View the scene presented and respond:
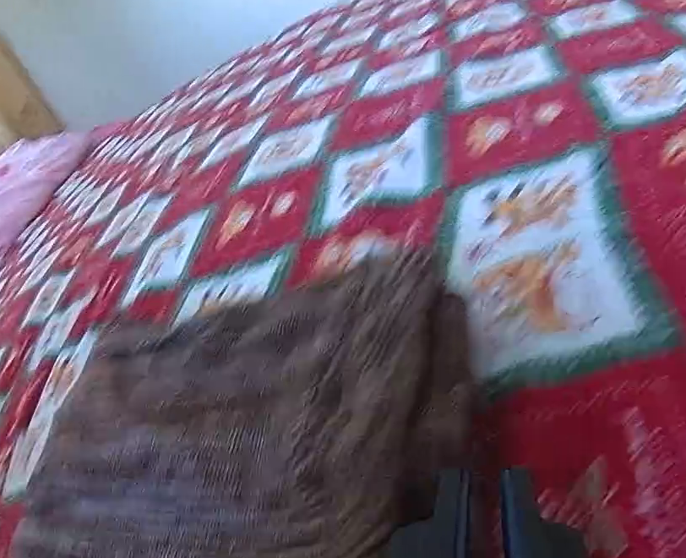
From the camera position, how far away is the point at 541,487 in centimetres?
13.4

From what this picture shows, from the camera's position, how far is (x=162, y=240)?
17.32 inches

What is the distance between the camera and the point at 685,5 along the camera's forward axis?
33.9 centimetres

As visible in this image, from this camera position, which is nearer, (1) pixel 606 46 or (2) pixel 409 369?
(2) pixel 409 369

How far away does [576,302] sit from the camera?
0.177m

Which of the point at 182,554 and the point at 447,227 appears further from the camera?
the point at 447,227

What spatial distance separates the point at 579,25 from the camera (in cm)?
38.6

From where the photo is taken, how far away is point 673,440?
0.119 m

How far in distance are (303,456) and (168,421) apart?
0.249 ft

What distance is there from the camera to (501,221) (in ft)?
0.776

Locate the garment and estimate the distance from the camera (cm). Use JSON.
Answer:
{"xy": [236, 442], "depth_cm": 18.0}

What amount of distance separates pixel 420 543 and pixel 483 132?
27.5 cm

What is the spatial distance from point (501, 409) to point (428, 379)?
0.087 ft

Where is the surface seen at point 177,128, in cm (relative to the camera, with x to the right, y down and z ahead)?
(-28.7, -25.3, 81.6)

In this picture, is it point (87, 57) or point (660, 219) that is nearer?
point (660, 219)

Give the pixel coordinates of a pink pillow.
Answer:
(8, 205)

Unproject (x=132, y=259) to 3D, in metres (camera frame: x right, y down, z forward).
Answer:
(-0.198, -0.022, 0.455)

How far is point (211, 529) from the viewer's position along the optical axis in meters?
0.160

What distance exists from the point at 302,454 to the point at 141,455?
8.4 cm
